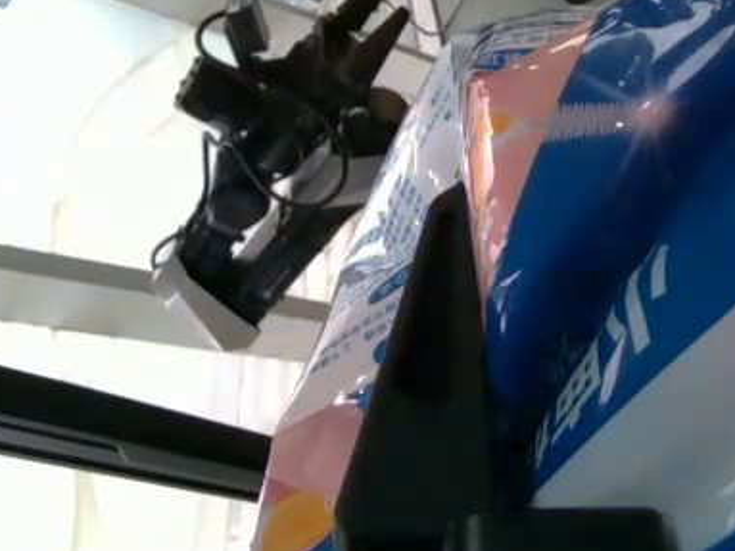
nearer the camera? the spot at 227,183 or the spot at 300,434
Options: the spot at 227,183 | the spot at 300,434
the spot at 300,434
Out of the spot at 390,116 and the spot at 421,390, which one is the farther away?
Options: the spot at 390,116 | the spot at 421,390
the spot at 390,116
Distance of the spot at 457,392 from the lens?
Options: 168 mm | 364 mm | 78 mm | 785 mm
78 mm
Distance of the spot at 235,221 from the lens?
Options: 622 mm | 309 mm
622 mm
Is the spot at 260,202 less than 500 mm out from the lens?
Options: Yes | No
No
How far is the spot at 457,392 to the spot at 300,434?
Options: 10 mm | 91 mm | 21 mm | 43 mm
43 mm
